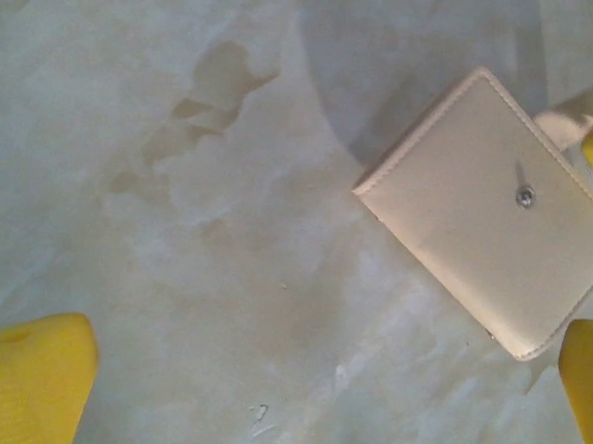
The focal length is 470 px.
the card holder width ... 2.9 inches
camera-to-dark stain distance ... 7.3 inches
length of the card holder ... 4.1 inches
